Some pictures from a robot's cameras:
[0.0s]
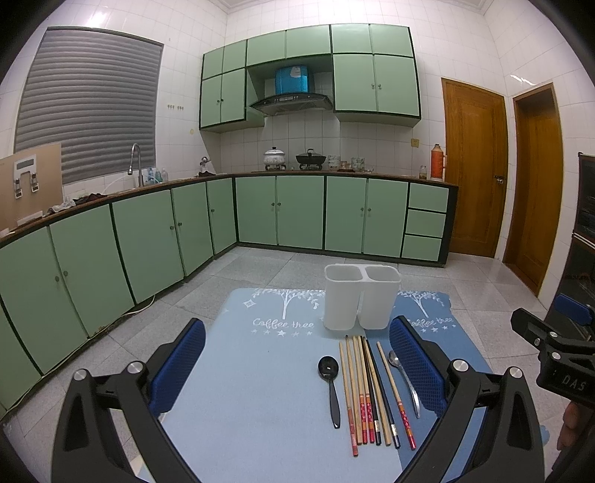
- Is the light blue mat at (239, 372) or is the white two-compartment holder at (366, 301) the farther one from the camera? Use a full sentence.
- Between the white two-compartment holder at (366, 301) and the light blue mat at (239, 372), the one that lies farther from the camera is the white two-compartment holder.
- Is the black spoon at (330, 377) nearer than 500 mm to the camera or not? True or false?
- true
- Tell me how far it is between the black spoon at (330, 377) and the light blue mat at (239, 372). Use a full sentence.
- The vector from the black spoon at (330, 377) to the light blue mat at (239, 372) has a length of 157 mm.
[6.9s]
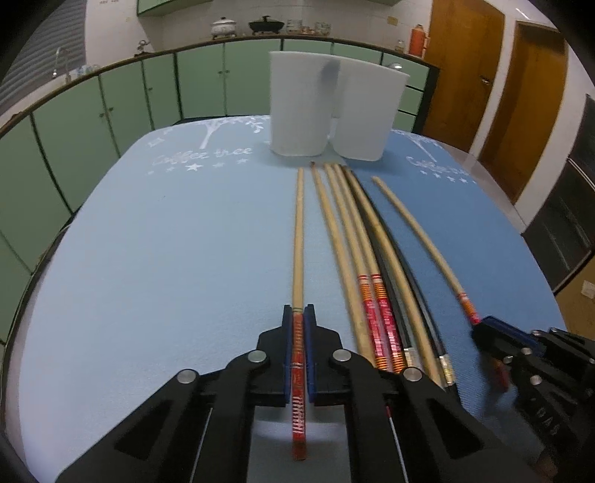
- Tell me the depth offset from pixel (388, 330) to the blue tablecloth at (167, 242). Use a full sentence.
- Subtracting the depth of pixel (388, 330) from that of the blue tablecloth at (167, 242) gives 35 mm.
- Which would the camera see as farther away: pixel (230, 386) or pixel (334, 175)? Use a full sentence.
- As for pixel (230, 386) and pixel (334, 175), the farther away is pixel (334, 175).
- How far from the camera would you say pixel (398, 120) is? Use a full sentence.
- From the viewpoint of this photo, pixel (398, 120) is 1478 mm away.
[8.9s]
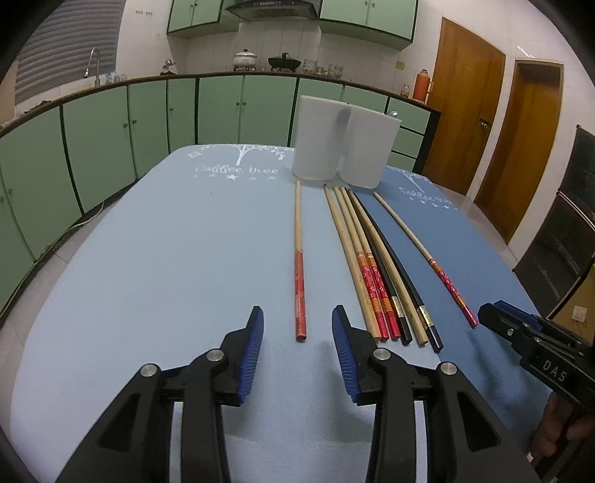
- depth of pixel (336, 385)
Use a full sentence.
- The image puts pixel (336, 385) at a depth of 117 mm.
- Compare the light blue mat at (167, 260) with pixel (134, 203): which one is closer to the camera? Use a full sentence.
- Looking at the light blue mat at (167, 260) and pixel (134, 203), the camera sits closer to the light blue mat at (167, 260).
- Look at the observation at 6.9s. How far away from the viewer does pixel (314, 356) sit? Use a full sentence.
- The z-distance from the camera to pixel (314, 356) is 79 mm.
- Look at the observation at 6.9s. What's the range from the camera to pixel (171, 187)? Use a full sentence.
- The scene depth at pixel (171, 187) is 199 mm.
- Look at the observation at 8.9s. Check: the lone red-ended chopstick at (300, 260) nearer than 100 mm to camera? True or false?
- false
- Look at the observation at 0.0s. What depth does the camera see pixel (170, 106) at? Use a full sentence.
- Pixel (170, 106) sits 1709 mm from the camera.
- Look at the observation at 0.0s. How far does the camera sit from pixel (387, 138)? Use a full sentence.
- The camera sees pixel (387, 138) at a depth of 2060 mm.
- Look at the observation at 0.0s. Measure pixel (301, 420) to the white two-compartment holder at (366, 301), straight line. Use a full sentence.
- Measured in 3D, the distance from pixel (301, 420) to the white two-compartment holder at (366, 301) is 257 mm.
